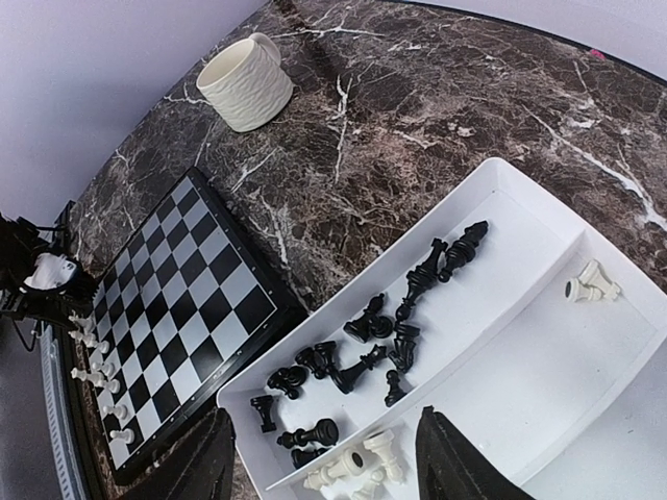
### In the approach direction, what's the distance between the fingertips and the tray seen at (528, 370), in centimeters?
7.3 cm.

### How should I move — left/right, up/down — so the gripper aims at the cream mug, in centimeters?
Left by 9.3 cm, up by 9.9 cm.

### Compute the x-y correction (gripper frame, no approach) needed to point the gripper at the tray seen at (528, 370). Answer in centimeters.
Right by 12.4 cm, down by 5.8 cm.

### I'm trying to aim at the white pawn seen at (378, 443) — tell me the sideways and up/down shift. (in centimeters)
Right by 3.4 cm, down by 10.8 cm.

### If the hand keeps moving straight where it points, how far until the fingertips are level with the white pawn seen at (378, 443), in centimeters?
6.7 cm.

